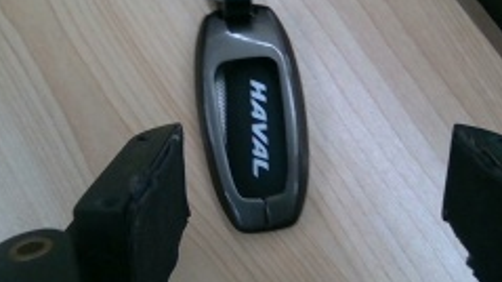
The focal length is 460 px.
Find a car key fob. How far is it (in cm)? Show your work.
Pixel: (251, 104)
Edges: (195, 81), (295, 64)
Apparent span = √((295 − 195)² + (81 − 64)²) = 101 px
True span ≈ 3.9 cm
Depth = focal length × true span / apparent span = 460 × 3.9 / 101 = 17.8 cm
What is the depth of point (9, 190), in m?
0.185
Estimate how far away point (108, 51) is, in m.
0.195
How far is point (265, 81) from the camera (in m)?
0.176
